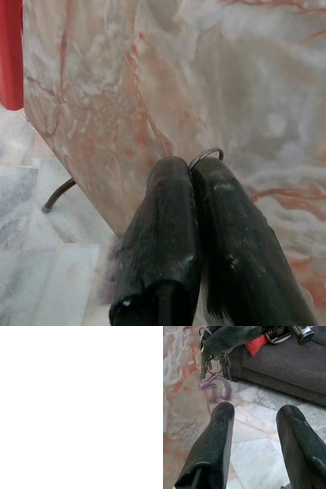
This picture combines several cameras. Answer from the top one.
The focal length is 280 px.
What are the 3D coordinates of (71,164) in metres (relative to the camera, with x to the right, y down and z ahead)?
(-0.223, 0.003, 0.678)

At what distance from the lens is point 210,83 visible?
30.7 centimetres

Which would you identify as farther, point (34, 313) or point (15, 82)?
point (15, 82)

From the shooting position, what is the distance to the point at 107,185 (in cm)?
59.1

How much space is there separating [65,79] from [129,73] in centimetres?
19.1

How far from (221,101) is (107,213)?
0.437 metres

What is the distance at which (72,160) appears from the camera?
2.166 ft

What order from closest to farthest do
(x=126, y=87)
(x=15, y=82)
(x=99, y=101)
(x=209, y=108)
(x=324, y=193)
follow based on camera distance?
(x=324, y=193), (x=209, y=108), (x=126, y=87), (x=99, y=101), (x=15, y=82)

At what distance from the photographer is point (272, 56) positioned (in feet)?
0.809

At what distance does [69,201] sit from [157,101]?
65.0 cm

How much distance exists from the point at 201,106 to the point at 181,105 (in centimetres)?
3.3

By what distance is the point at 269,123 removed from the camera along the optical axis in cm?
27.7

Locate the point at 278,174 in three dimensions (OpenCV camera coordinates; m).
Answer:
(0.129, 0.012, 0.294)

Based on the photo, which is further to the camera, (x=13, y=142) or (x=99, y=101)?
(x=13, y=142)

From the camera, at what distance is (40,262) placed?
80.4 centimetres

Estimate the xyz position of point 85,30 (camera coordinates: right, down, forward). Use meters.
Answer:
(-0.118, -0.205, 0.421)

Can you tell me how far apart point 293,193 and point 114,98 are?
0.305 meters

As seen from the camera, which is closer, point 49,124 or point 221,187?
point 221,187

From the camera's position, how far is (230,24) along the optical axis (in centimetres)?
26.1

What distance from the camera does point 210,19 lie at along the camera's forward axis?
0.896 feet

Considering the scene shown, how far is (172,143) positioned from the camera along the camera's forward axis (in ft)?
1.295

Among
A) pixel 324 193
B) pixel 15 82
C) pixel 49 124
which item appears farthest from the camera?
pixel 15 82

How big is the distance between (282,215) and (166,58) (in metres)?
0.237
